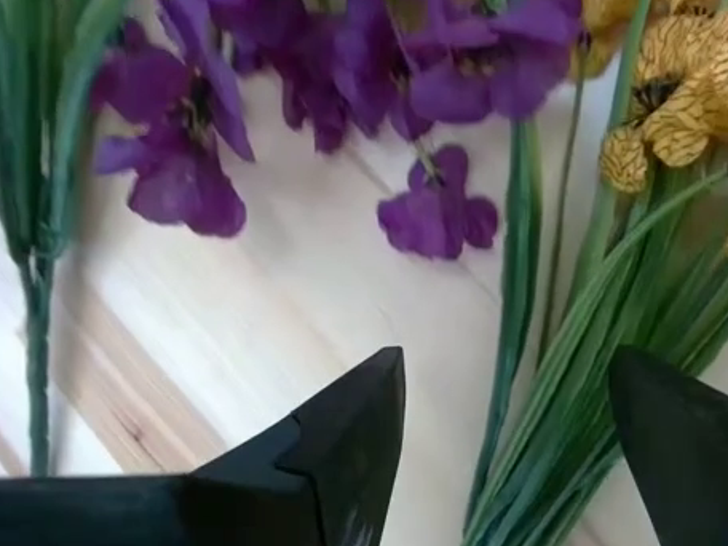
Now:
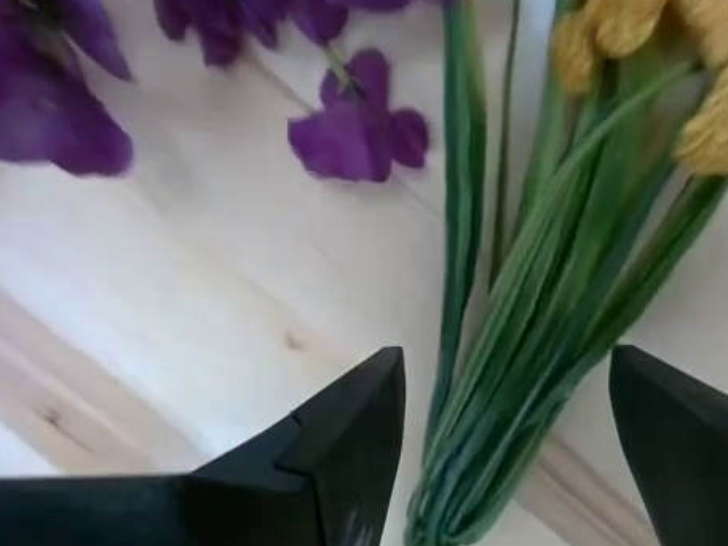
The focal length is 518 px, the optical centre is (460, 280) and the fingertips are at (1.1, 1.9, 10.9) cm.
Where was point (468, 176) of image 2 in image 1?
[526, 255]
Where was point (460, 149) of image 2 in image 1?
[520, 231]
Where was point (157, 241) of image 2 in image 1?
[252, 294]
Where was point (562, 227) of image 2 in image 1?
[612, 306]
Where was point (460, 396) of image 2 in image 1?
[507, 461]
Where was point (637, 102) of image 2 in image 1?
[680, 200]
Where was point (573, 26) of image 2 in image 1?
[628, 139]
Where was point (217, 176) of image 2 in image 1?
[312, 243]
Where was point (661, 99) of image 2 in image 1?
[701, 201]
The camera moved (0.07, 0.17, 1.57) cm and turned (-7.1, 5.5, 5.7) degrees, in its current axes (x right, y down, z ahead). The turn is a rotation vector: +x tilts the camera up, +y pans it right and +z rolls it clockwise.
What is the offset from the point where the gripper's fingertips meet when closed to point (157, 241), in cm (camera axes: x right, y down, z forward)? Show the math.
Same point in image 1: (252, 294)
Lens distortion: small, but the parallax is too slight for a reliable depth
Depth by eye ≈ 13.3 cm
Right of the camera = (x − centre x) × depth ÷ focal length = (157 − 460) × 13.3 ÷ 518 = -7.8 cm
Down from the camera = (y − centre y) × depth ÷ focal length = (241 − 280) × 13.3 ÷ 518 = -1.0 cm
From the fingertips = (right, down, depth) − fingertips = (-7.8, -1.0, 13.3) − (1.1, 1.9, 10.9) = (-8.9, -2.9, 2.4) cm
Between the fingers? no
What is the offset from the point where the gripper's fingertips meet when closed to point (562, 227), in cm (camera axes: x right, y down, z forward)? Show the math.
Same point in image 1: (612, 306)
Lens distortion: small
Corrected for the turn = (612, 306) rotated by (7.1, -5.5, -5.7) degrees = (558, 229)
Shift in x = 558 − 562 = -4 px, too small to triangulate
Depth by eye ≈ 10.2 cm
Right of the camera = (x − centre x) × depth ÷ focal length = (562 − 460) × 10.2 ÷ 518 = 2.0 cm
Down from the camera = (y − centre y) × depth ÷ focal length = (227 − 280) × 10.2 ÷ 518 = -1.0 cm
From the fingertips = (right, down, depth) − fingertips = (2.0, -1.0, 10.2) − (1.1, 1.9, 10.9) = (0.9, -2.9, -0.7) cm
Between the fingers? no
